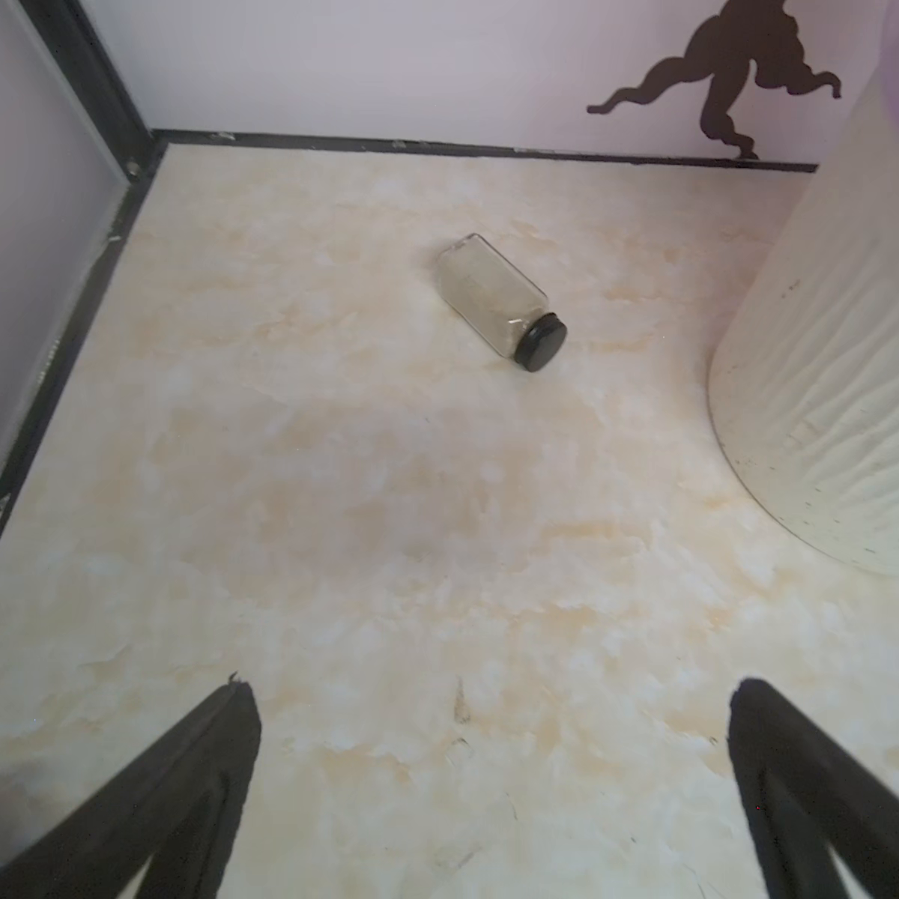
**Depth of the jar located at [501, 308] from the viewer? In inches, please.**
14.2 inches

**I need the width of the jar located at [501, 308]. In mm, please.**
52 millimeters

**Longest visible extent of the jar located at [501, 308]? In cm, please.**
11.4 centimeters

